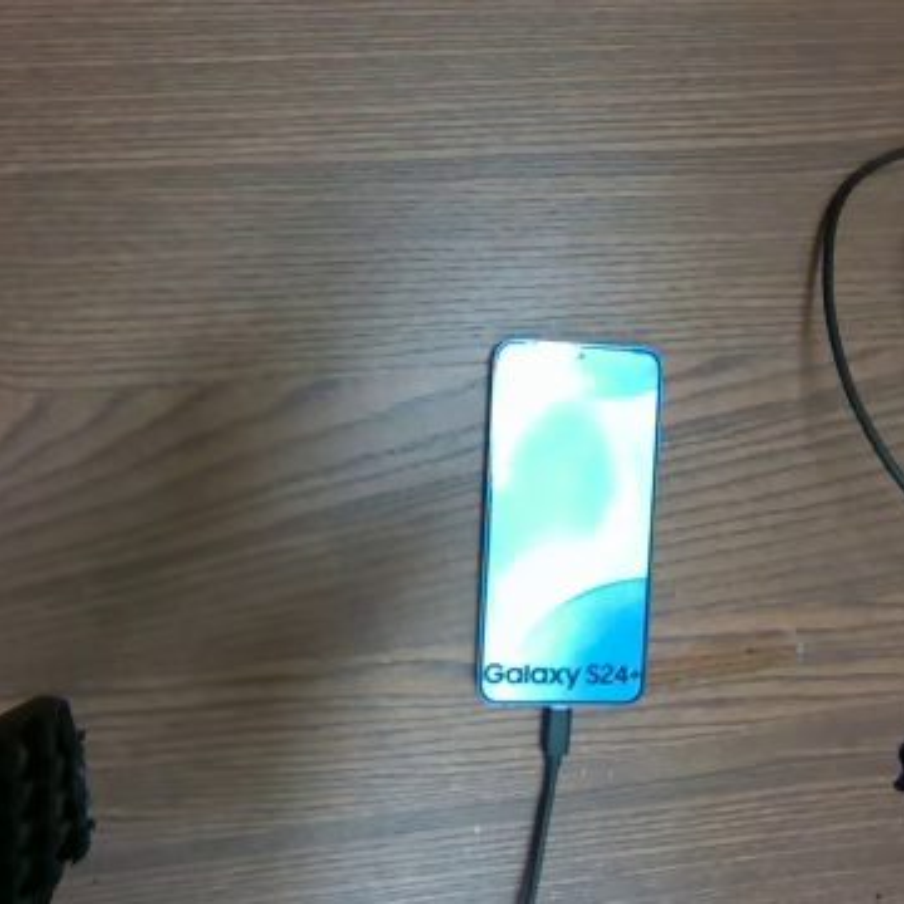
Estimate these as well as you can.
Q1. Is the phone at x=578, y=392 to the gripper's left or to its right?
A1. right

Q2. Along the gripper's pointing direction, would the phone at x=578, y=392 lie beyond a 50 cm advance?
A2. no

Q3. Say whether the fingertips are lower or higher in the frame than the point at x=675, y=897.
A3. higher

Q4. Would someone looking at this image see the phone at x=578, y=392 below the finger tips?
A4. no

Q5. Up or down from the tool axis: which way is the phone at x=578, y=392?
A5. down

